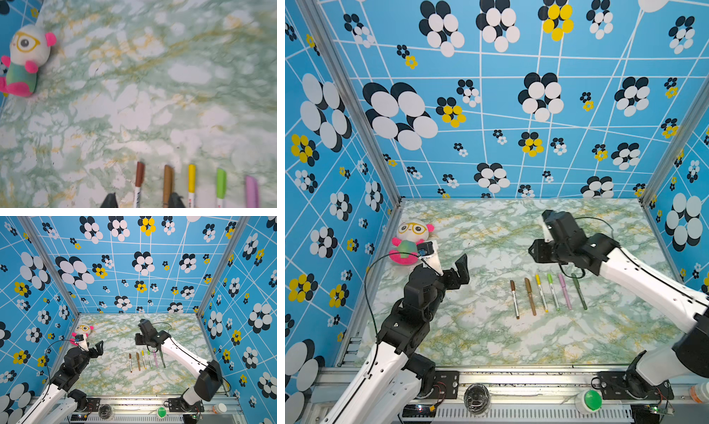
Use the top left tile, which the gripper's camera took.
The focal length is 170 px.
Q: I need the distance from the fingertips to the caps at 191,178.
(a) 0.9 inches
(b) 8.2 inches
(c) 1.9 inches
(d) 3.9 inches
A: b
